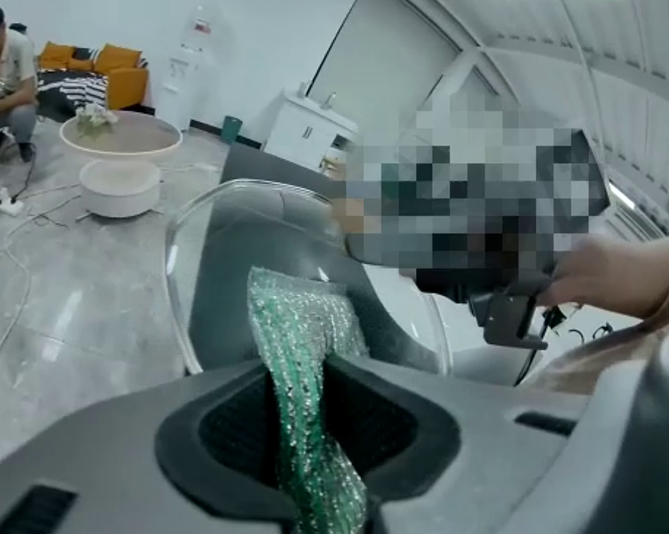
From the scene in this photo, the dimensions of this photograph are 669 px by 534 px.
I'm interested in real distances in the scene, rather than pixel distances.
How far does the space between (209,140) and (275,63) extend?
1136mm

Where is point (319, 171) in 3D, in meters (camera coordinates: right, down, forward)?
(-0.159, -1.110, 2.404)

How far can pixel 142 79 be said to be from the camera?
1.295 metres

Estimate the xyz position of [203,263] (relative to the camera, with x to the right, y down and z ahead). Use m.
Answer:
(-0.101, -0.002, 0.152)

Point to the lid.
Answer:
(222, 264)

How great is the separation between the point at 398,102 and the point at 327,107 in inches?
41.11

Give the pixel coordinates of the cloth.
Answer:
[301,393]

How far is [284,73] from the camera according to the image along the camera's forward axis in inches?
73.16

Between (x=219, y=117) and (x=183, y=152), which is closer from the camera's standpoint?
(x=183, y=152)

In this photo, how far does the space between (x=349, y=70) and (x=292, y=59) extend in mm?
708

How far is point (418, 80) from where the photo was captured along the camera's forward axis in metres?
2.308

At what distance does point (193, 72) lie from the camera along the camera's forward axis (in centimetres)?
135.5

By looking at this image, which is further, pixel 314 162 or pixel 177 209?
pixel 314 162

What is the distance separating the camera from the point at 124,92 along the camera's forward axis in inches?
45.95

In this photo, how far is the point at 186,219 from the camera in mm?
164

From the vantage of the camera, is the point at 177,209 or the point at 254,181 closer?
the point at 254,181

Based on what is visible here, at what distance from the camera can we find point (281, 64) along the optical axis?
1.776 m

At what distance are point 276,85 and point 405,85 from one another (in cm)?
167.4

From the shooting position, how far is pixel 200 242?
6.32 inches
